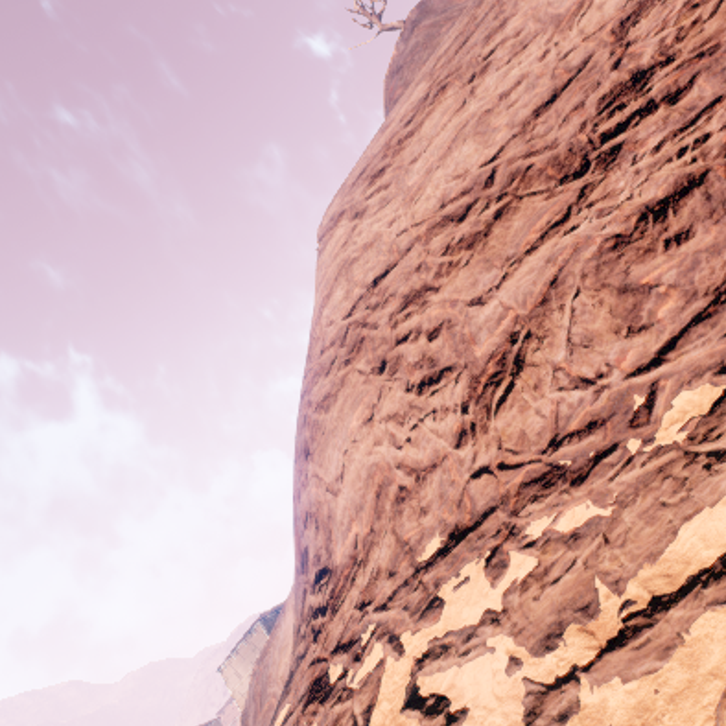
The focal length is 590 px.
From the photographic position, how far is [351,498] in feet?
22.6

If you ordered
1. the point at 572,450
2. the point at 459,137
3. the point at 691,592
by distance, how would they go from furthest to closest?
the point at 459,137 → the point at 572,450 → the point at 691,592

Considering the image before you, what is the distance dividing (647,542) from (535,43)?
7441mm

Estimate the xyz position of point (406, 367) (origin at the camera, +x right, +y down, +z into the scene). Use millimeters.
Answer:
(484, 39, 6558)

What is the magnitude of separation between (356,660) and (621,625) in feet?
10.1

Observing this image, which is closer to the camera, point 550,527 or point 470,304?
point 550,527

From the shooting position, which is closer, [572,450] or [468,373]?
[572,450]

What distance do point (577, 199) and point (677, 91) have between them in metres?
1.11

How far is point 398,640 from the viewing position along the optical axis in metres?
4.34

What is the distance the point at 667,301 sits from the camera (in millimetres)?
3783

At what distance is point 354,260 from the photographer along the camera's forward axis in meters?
9.81

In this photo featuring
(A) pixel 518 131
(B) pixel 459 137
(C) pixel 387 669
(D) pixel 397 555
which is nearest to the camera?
(C) pixel 387 669

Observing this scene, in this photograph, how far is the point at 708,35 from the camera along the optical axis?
4.83 meters

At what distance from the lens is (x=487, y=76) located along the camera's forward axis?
8.80 m

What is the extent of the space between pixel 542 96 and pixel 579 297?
3.63 meters

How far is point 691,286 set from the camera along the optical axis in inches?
143

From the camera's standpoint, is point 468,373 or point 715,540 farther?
point 468,373

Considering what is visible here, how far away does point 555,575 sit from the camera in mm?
3091

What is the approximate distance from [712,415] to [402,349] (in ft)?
13.6

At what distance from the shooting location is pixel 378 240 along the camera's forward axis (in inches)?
365

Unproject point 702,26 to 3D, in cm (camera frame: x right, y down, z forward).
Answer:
(289, -286, 497)

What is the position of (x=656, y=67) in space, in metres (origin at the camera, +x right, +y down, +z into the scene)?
(2.65, -2.67, 5.27)

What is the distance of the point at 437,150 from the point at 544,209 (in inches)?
150
